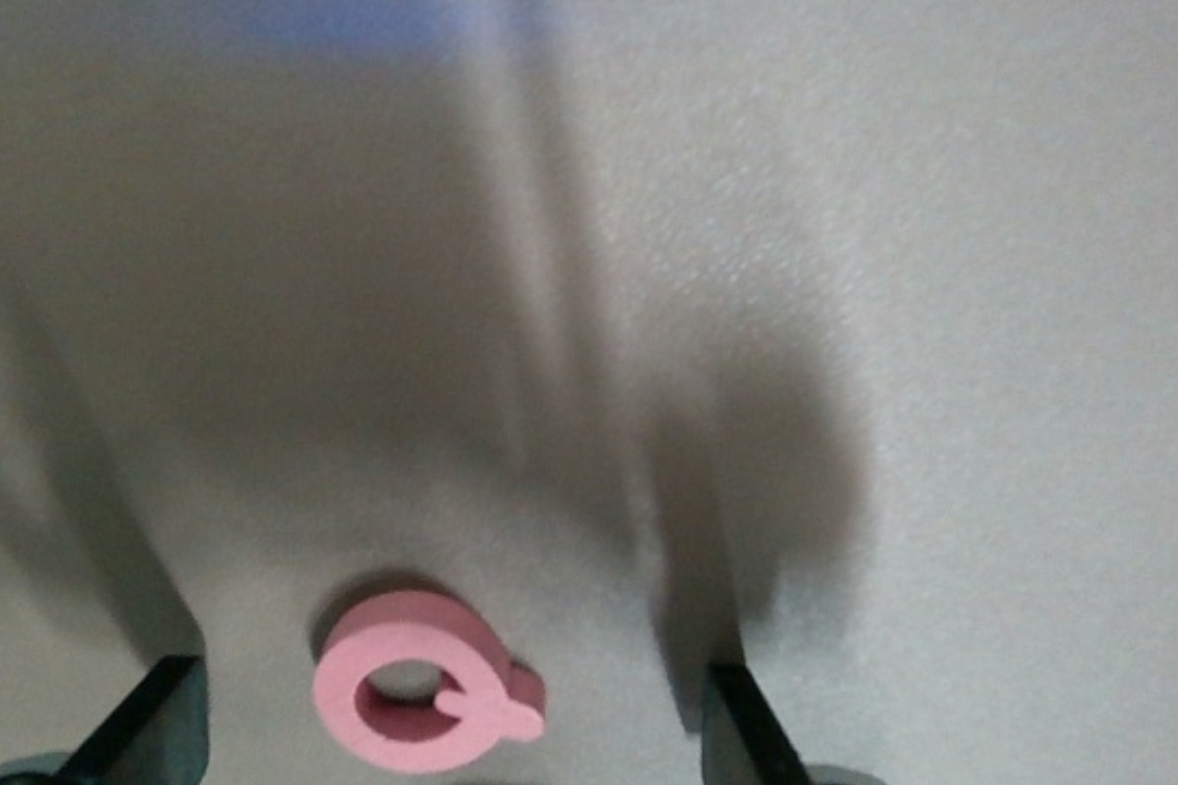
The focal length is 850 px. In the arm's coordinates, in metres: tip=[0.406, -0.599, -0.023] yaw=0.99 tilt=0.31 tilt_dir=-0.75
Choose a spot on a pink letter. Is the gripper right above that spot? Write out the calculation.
Pink letter: pixel (420, 679)
Spot straight below the gripper: (456, 706)
Gap right in the image ≈ -0.005 m
Gap up in the image ≈ 0.020 m
Image right, in the arm's axes = (cos(yaw), sin(yaw)) = (cos(0.99), sin(0.99)) = (0.549, 0.836)
Image up, in the arm's axes = (-sin(yaw), cos(yaw)) = (-0.836, 0.549)
Move = gap right × image right + gap up × image up = -0.005 × (0.549, 0.836) + 0.020 × (-0.836, 0.549) = (-0.019, 0.007) m
New position = tip + move = (0.406, -0.599) + (-0.019, 0.007) = (0.387, -0.592) m
Distance to move = √((-0.019)² + 0.007²) = 0.02025 m
Lined up (within 0.02 m)? 0.02025 ≥ 0.02, so no
